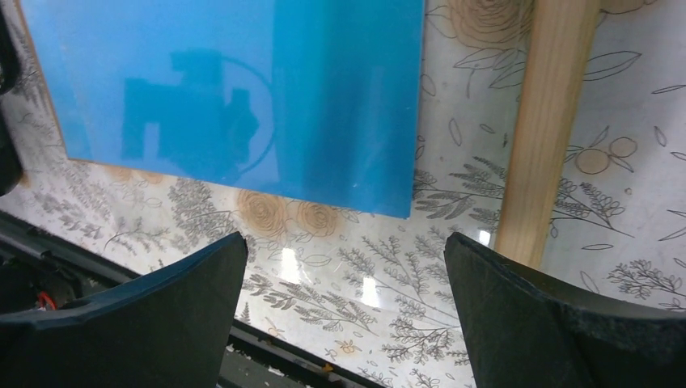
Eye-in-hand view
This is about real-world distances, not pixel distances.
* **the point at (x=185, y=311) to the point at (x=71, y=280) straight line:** 39.9 centimeters.
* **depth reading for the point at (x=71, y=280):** 38.7 centimeters.
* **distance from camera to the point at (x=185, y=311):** 9.5 centimeters.
